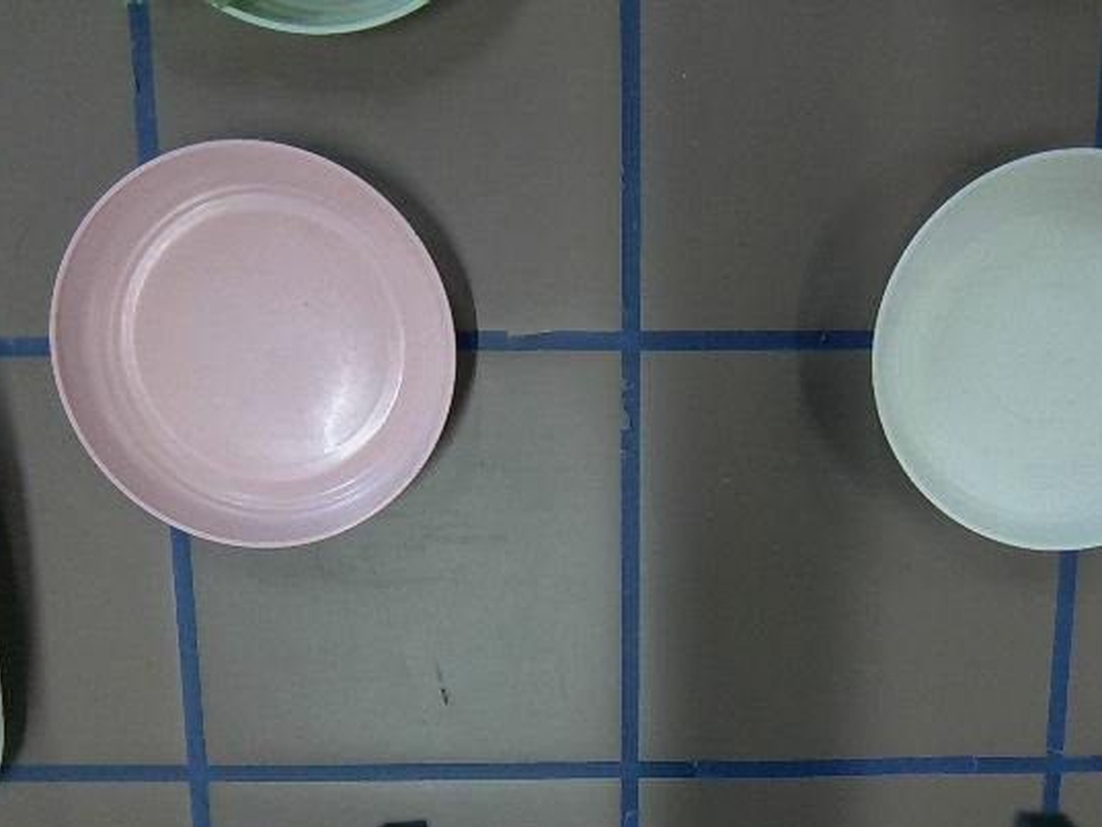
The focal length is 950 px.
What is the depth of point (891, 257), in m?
0.495
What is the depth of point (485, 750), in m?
0.536
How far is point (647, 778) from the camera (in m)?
0.541
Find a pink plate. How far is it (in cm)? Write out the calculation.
Pixel: (251, 329)
Endpoints: (105, 196), (401, 492)
Size in pixels = √((401 - 105)² + (492 - 196)²) = 419 px
True size ≈ 20.1 cm
Distance = focal length × true size / size in pixels = 950 × 20.1 / 419 = 45.6 cm
